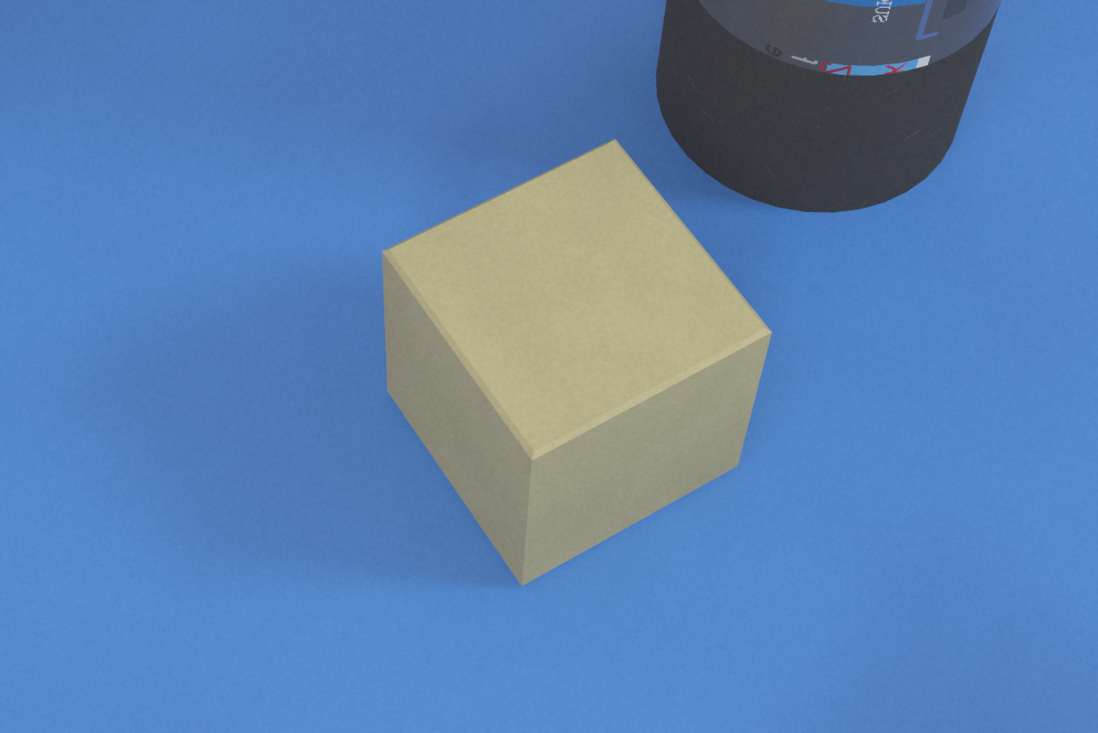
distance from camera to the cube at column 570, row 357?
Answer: Somewhere near 315mm.
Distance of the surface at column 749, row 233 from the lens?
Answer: About 384mm.
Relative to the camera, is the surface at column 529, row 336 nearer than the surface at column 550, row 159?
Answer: yes
